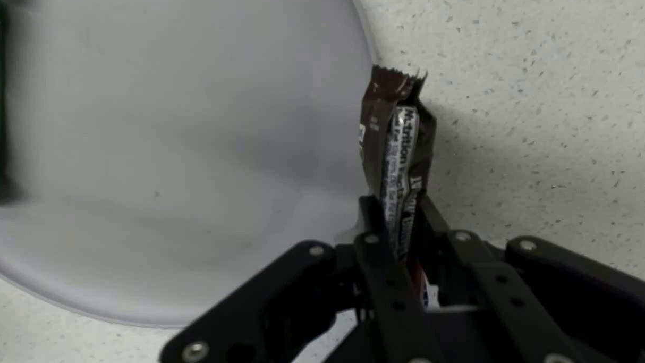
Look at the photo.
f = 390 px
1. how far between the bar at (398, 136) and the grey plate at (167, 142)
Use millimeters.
137 mm.
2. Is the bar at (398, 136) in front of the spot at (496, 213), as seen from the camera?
Yes.
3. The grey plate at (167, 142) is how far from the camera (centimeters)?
21.1 cm.
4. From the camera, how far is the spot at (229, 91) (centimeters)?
19.8 cm.
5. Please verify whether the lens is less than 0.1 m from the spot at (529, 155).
No.
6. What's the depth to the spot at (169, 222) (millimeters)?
233 mm.
